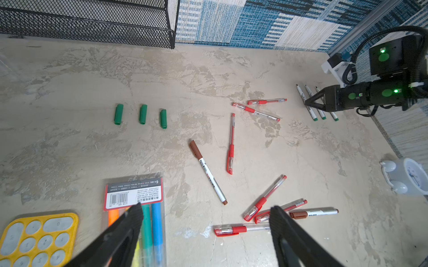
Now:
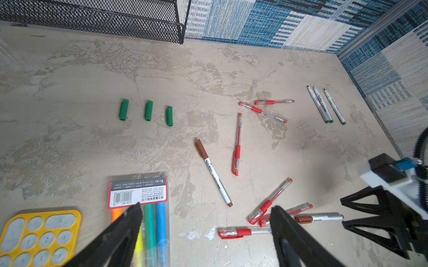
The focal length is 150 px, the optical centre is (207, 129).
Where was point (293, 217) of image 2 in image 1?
[289, 213]
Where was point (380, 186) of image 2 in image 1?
moved
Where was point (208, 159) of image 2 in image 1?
[202, 159]
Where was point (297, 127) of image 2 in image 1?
[290, 125]
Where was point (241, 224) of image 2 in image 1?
[236, 221]
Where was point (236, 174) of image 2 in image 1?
[230, 173]
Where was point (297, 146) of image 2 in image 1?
[291, 144]
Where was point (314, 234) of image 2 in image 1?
[310, 231]
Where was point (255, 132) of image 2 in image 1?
[248, 131]
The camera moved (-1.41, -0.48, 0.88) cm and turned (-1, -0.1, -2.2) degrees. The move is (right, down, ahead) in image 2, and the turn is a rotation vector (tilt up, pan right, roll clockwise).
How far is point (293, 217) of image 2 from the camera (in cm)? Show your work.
Match in image 1: (289, 213)
Lens distortion: small, but non-square pixels can throw off triangulation
Depth ≈ 32.9 cm
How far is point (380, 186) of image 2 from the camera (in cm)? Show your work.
Match in image 1: it moved, so can't triangulate
Depth ≈ 25.9 cm
